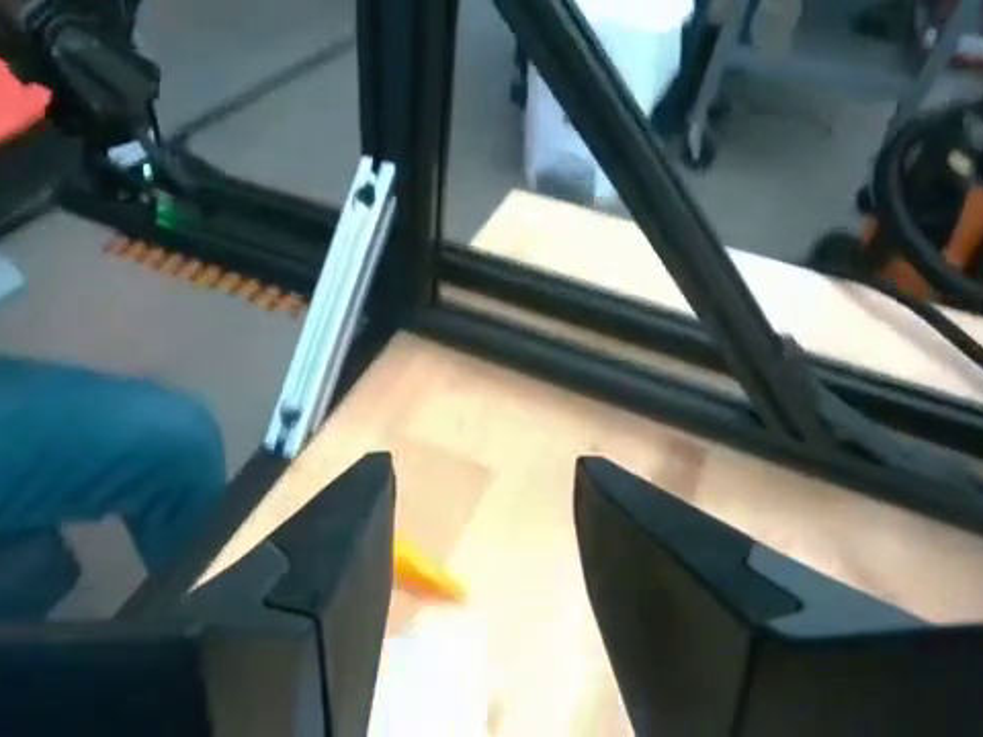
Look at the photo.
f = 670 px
From the end effector's own viewpoint, up or down to point at the white bulb @ x=433, y=666? Down
left or right of the jaws: the black frame rail @ x=586, y=308 Right
What lateral offset do the fingertips have to make up to be aligned with the white bulb @ x=433, y=666? No need to be exact. 8 millimeters left
